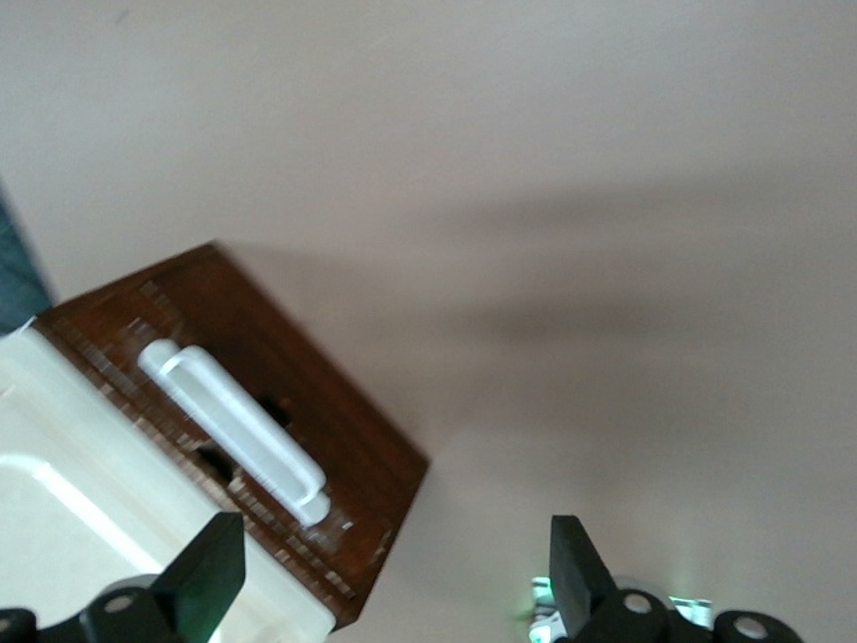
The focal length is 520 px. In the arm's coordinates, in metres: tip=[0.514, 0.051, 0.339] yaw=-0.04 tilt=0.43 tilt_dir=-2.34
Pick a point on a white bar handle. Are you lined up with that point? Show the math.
White bar handle: at (239, 429)
Going straight down, the gripper lands at: (530, 215)
Error right in the picture: about -0.212 m
Error up in the picture: about -0.155 m
Picture right, in the arm's axes = (cos(yaw), sin(yaw)) = (cos(-0.04), sin(-0.04)) = (0.999, -0.040)
Picture up, in the arm's axes = (-sin(yaw), cos(yaw)) = (0.040, 0.999)
Move = error right * picture right + error up * picture up = -0.212 * (0.999, -0.040) + (-0.155) * (0.040, 0.999) = (-0.218, -0.146) m
Goal = tip + move = (0.514, 0.051) + (-0.218, -0.146) = (0.296, -0.095) m
Distance to move = sqrt((-0.218)^2 + (-0.146)^2) = 0.262 m
Lined up (within 0.02 m)? 0.262 >= 0.02, so no
